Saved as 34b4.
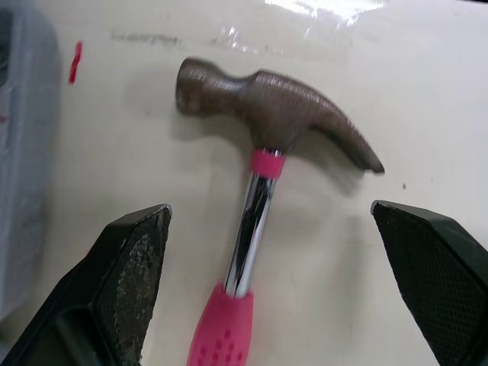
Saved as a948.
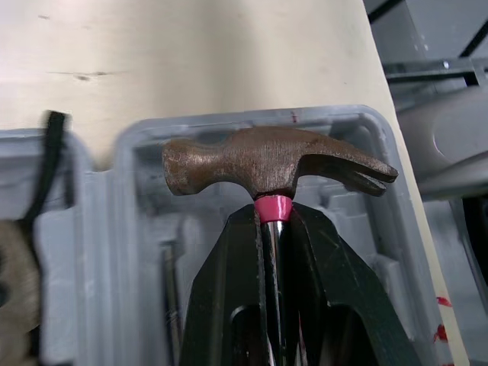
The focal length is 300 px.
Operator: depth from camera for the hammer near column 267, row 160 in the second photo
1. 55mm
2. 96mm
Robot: 2
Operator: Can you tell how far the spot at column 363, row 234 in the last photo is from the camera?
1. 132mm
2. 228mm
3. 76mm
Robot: 1
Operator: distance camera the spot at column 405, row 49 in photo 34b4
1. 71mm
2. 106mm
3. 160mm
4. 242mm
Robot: 2
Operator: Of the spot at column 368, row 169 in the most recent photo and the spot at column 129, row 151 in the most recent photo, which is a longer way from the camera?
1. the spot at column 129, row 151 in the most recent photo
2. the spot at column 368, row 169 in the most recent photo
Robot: 1
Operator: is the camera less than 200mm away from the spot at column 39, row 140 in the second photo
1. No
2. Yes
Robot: 2
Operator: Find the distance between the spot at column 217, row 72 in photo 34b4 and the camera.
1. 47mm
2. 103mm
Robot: 2
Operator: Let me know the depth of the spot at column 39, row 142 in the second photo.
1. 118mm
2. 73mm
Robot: 1
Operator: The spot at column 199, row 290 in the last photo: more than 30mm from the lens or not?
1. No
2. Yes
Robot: 2
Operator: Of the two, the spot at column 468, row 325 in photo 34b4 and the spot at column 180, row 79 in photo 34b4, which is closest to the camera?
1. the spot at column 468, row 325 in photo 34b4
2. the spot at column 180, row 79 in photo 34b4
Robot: 1
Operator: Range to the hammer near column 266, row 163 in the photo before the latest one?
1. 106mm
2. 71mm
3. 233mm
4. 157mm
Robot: 1
